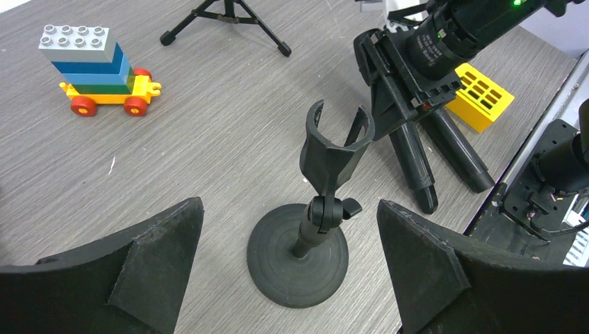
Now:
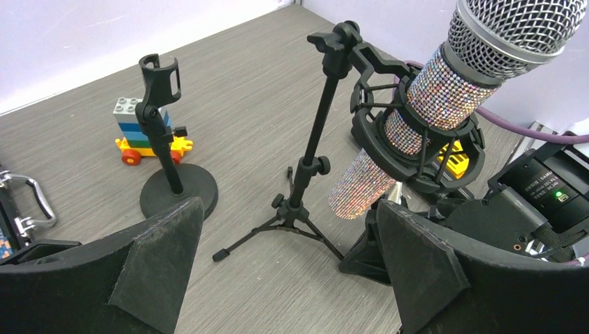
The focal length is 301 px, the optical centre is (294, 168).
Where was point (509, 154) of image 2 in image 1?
[554, 93]
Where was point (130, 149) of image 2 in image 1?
[81, 96]
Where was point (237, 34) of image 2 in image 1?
out of view
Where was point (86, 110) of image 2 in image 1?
[22, 43]
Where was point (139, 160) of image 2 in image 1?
[95, 109]
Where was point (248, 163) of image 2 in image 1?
[233, 109]
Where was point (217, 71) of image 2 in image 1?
out of view
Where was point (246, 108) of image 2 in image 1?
[229, 37]
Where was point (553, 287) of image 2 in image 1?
on the gripper
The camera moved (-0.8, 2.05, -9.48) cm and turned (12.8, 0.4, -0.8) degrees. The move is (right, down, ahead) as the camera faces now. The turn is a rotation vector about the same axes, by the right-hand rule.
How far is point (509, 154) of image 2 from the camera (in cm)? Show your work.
Match in image 1: (554, 93)
Lens distortion: small
Without the rotation = (554, 93) rotated by (-12.8, -0.4, 0.8) degrees = (544, 165)
Parallax in x = 544 - 509 = 35 px
Pixels from centre = 544 - 294 = 250 px
Depth = (focal length * move right - pixels from centre * move ahead) / parallax = (301 * (-0.8) - 250 * (-9.48)) / 35 = (-240.8 - (-2370)) / 35 = 2129.2 / 35 = 60.8 cm
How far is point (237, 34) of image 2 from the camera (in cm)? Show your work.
Match in image 1: out of view, so can't triangulate
Depth by eye: about 75.4 cm
